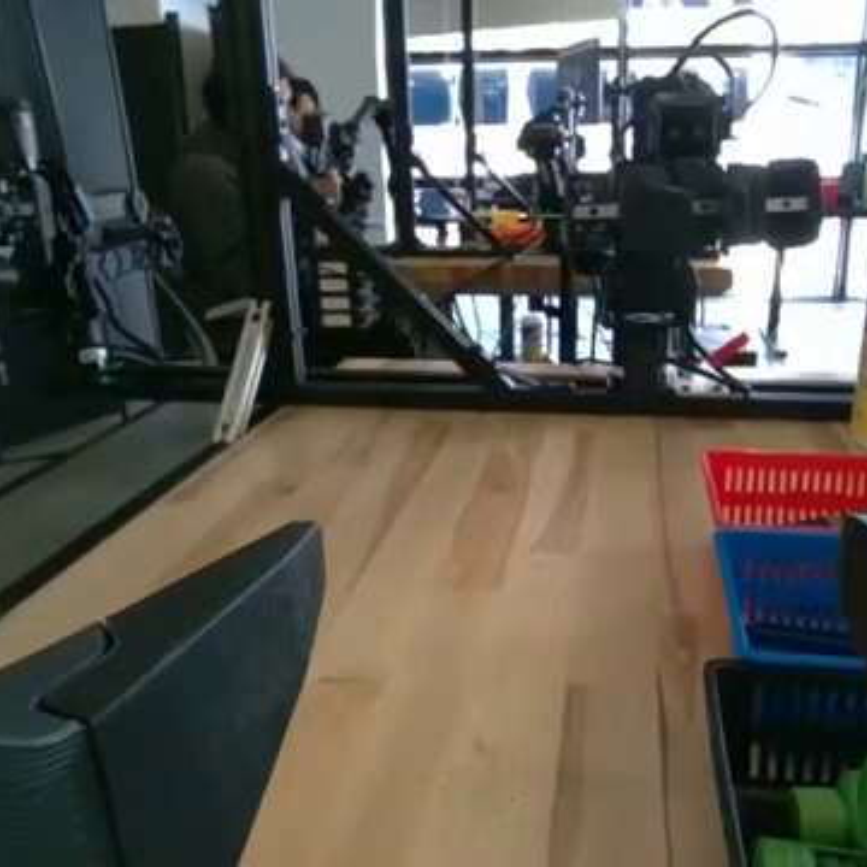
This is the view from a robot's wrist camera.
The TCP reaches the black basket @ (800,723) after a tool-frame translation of 97 mm to the right, 160 mm down and 153 mm forward.
